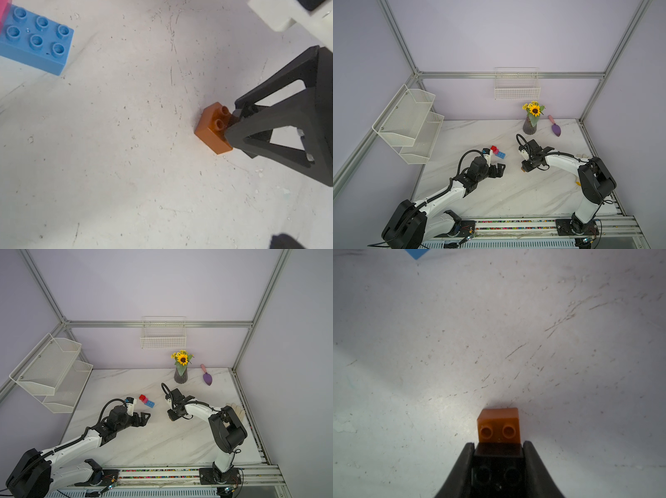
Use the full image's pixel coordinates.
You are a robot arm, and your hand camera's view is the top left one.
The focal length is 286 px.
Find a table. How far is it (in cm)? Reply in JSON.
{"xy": [84, 191], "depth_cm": 20.3}
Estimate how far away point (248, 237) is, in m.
0.253
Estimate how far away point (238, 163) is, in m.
0.279
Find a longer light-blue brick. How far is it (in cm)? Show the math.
Pixel: (31, 46)
Edge pixels: (15, 61), (32, 12)
Apparent size = √((32 − 15)² + (61 − 12)²) = 52 px
Real size ≈ 3.6 cm
Depth = focal length × real size ÷ apparent size = 286 × 3.6 ÷ 52 = 19.8 cm
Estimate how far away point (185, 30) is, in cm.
31.3
